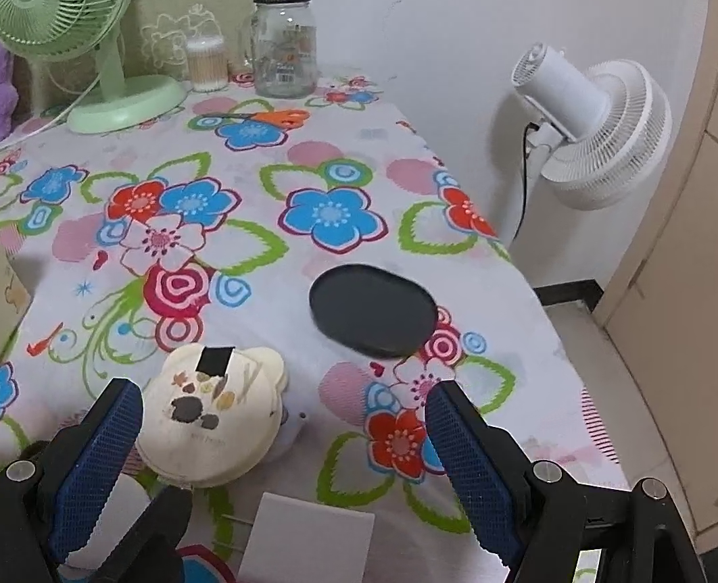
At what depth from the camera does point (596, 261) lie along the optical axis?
46.42 inches

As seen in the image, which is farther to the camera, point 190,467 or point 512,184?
point 512,184

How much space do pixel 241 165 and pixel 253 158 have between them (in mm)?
17

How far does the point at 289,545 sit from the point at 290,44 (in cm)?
49.9

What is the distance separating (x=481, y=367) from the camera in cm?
23.0

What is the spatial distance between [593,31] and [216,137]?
2.534 feet

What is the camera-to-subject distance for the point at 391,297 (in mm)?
238

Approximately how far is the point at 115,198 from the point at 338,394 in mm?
267

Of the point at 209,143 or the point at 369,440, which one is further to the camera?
the point at 209,143

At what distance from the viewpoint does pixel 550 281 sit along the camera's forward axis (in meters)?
1.21

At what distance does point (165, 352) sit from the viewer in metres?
0.21

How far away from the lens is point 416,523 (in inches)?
6.54

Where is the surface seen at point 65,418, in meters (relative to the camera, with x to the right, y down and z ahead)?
(-0.154, 0.072, 0.176)

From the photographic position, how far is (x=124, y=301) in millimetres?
236

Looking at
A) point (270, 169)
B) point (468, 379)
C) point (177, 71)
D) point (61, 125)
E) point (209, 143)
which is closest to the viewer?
point (468, 379)

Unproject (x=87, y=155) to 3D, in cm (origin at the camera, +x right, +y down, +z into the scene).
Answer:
(-29.5, -15.2, 37.1)

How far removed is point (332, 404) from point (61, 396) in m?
0.15

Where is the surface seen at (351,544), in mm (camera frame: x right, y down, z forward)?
(1, 96, 138)

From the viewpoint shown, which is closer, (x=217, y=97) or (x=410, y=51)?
(x=217, y=97)

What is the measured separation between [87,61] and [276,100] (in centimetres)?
33.2

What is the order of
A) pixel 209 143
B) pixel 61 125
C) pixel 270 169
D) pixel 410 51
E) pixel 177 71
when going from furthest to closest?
pixel 410 51 > pixel 177 71 > pixel 61 125 > pixel 209 143 > pixel 270 169

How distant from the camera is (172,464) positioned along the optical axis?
6.19 inches

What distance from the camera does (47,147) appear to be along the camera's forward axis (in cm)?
38.8
